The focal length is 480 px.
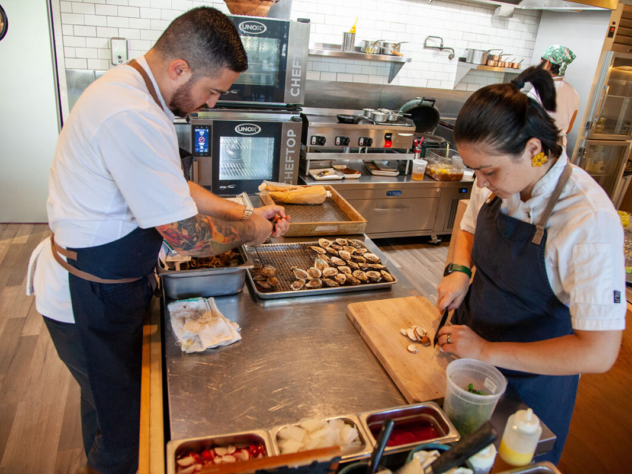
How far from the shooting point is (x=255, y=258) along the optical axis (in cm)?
216

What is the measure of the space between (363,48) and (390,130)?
113 centimetres

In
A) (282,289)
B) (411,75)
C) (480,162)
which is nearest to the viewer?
(480,162)

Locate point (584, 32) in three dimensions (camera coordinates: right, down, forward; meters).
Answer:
(3.08, -2.35, 5.42)

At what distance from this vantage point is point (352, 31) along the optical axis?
189 inches

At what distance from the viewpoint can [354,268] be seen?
6.98ft

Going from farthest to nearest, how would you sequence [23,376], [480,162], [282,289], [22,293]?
[22,293] > [23,376] > [282,289] > [480,162]

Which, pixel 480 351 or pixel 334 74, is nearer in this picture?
pixel 480 351

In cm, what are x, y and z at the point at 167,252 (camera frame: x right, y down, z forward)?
(-60, 6, 195)

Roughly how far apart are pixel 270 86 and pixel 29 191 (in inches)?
108

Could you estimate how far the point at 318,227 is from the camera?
7.89 ft

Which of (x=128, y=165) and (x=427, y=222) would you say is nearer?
(x=128, y=165)

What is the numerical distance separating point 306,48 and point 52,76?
2426 millimetres

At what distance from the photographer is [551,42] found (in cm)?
562

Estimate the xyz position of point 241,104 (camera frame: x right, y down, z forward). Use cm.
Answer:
(-65, -115, 414)

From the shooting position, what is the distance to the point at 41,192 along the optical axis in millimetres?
4876

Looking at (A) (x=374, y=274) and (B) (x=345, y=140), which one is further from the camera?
(B) (x=345, y=140)

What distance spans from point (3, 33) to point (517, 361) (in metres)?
4.98

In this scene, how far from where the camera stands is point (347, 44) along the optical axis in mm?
4811

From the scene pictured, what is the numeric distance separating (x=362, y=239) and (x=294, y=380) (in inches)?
44.9

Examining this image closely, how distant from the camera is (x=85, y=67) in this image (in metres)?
4.41

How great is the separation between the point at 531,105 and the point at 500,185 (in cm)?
24

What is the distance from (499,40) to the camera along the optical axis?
565 centimetres
